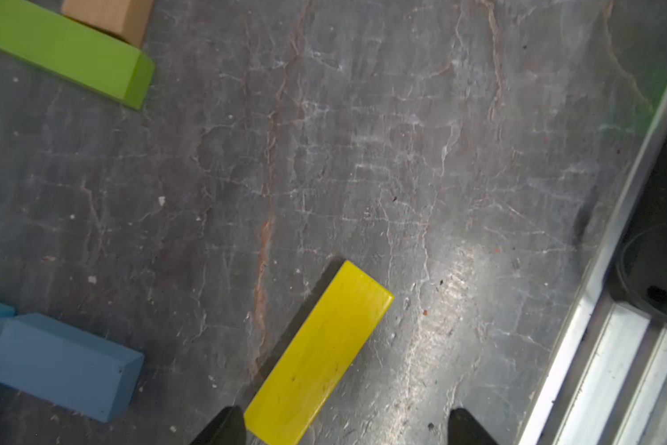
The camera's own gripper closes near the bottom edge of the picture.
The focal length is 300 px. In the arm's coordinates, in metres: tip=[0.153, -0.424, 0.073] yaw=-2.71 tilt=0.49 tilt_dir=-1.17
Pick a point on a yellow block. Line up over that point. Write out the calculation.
Yellow block: pixel (319, 358)
Going straight down, the gripper lands at: (341, 373)
Error right in the image ≈ -0.010 m
Error up in the image ≈ 0.006 m
Image right, in the arm's axes = (cos(yaw), sin(yaw)) = (cos(-2.71), sin(-2.71)) = (-0.908, -0.418)
Image up, in the arm's axes = (-sin(yaw), cos(yaw)) = (0.418, -0.908)
Move = error right * image right + error up * image up = -0.010 * (-0.908, -0.418) + 0.006 * (0.418, -0.908) = (0.012, -0.001) m
New position = tip + move = (0.153, -0.424) + (0.012, -0.001) = (0.165, -0.425) m
Length of the move = sqrt(0.012^2 + (-0.001)^2) = 0.012 m
Already lined up (within 0.02 m)? 0.012 < 0.02, so yes
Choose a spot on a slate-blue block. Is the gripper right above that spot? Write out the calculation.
Slate-blue block: pixel (65, 365)
Going straight down, the gripper lands at: (341, 373)
Error right in the image ≈ -0.129 m
Error up in the image ≈ 0.004 m
Image right, in the arm's axes = (cos(yaw), sin(yaw)) = (cos(-2.71), sin(-2.71)) = (-0.908, -0.418)
Image up, in the arm's axes = (-sin(yaw), cos(yaw)) = (0.418, -0.908)
Move = error right * image right + error up * image up = -0.129 * (-0.908, -0.418) + 0.004 * (0.418, -0.908) = (0.119, 0.050) m
New position = tip + move = (0.153, -0.424) + (0.119, 0.050) = (0.272, -0.374) m
Length of the move = sqrt(0.119^2 + 0.050^2) = 0.129 m
Lined up (within 0.02 m)? 0.129 >= 0.02, so no
